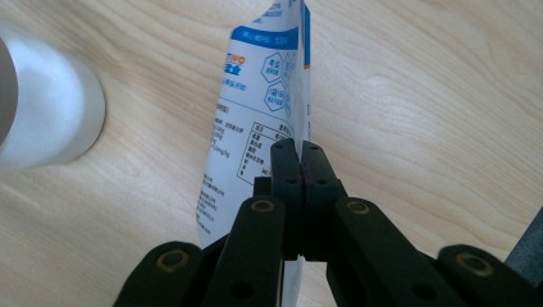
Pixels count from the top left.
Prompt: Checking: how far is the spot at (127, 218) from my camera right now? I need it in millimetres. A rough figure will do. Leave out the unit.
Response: 196

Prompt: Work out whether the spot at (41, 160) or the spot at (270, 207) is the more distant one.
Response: spot at (41, 160)

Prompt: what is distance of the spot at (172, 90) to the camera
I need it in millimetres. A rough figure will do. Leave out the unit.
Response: 193

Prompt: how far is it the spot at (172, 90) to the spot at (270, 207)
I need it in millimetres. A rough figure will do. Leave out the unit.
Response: 151

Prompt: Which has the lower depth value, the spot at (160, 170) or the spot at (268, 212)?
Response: spot at (268, 212)

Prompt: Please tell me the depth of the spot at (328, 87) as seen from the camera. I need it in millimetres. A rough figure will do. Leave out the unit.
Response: 202

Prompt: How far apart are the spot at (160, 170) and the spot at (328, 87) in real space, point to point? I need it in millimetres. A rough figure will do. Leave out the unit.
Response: 134

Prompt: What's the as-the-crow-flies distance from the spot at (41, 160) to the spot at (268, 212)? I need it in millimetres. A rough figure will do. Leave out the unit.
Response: 153

